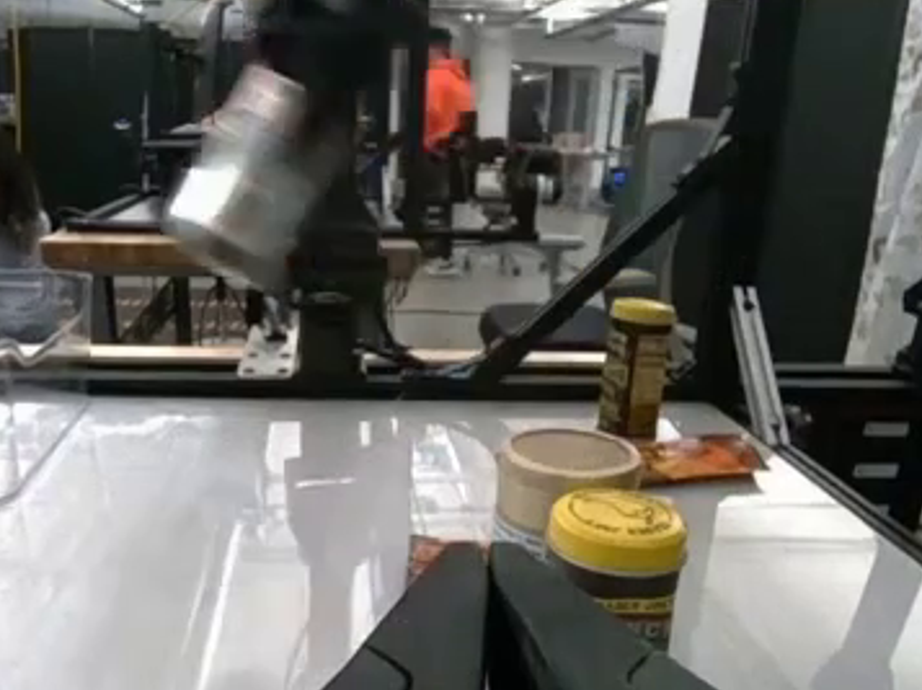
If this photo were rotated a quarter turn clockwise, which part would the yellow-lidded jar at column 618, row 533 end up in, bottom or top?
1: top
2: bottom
2
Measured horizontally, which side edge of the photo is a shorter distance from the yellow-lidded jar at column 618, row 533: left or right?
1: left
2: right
2
